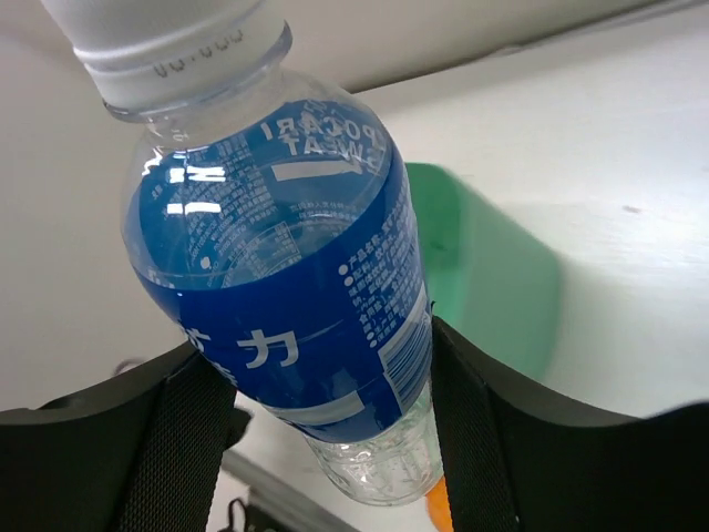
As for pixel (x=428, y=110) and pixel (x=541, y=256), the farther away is pixel (x=428, y=110).
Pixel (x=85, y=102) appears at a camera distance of 76 cm.
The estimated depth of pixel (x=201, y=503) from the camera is 11 cm.
